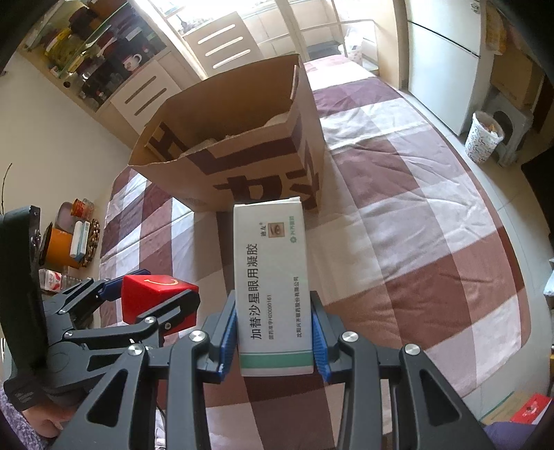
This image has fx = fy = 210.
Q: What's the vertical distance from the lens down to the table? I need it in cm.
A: 26.8
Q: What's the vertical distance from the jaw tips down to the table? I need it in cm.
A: 14.2
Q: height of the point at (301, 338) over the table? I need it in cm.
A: 16.5
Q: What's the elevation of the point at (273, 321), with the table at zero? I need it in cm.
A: 16.9
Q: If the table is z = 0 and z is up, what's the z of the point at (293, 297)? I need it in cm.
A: 16.8
